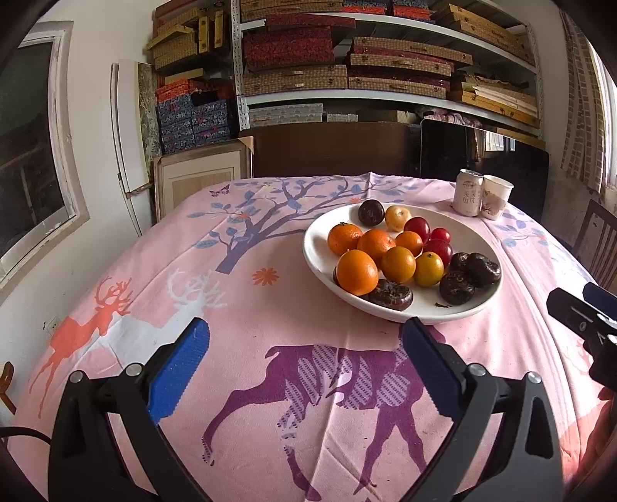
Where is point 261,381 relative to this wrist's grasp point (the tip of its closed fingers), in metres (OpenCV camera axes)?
(-0.035, 0.068, 0.040)

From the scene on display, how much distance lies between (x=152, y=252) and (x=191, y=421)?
292 mm

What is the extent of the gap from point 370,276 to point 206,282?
0.653ft

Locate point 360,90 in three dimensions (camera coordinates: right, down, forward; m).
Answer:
(0.275, -0.816, 0.960)

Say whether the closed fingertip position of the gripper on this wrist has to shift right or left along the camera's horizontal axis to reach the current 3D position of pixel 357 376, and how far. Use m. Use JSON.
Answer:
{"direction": "right", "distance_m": 0.042}

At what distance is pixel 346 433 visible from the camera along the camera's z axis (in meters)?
0.130

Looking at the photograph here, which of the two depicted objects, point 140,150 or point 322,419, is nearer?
point 322,419

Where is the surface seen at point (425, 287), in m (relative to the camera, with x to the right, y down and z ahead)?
(0.133, 0.037, 0.237)

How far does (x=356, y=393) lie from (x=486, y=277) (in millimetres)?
173

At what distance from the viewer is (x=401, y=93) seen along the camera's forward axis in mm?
934

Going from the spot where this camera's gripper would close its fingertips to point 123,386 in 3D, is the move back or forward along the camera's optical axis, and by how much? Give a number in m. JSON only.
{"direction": "back", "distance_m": 0.079}

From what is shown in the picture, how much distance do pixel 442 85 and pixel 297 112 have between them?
0.844 meters

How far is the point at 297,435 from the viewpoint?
13.2 cm

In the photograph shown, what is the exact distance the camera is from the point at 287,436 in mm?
131

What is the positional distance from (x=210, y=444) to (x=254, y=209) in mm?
417

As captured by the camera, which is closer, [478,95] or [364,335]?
[364,335]

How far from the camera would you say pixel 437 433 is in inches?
4.54

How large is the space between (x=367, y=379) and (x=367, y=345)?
0.034m

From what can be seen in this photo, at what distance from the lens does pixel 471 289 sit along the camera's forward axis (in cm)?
20.1

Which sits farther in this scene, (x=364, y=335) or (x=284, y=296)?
(x=284, y=296)

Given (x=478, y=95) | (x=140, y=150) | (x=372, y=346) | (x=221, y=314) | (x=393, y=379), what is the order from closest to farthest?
1. (x=393, y=379)
2. (x=372, y=346)
3. (x=221, y=314)
4. (x=478, y=95)
5. (x=140, y=150)

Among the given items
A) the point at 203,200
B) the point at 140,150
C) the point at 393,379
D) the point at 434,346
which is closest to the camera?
the point at 434,346

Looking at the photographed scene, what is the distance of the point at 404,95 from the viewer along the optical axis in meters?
0.938

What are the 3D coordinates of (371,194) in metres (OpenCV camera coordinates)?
(0.146, -0.131, 0.502)

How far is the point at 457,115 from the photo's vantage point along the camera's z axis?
3.171 feet

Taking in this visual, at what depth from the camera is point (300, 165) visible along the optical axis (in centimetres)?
116.3

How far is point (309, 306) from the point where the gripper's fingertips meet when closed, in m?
0.112
